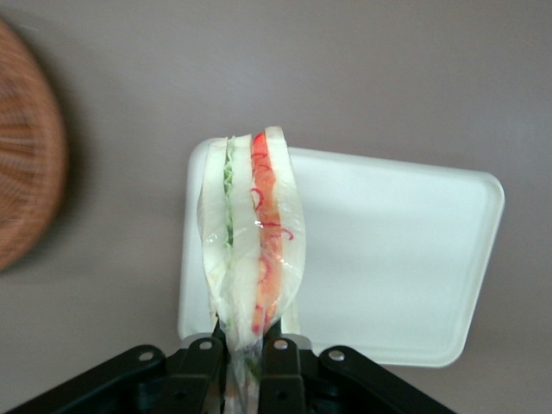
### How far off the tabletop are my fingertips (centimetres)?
The tips are 23.5 centimetres up.

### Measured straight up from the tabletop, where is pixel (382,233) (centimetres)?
It's 0.0 centimetres up.

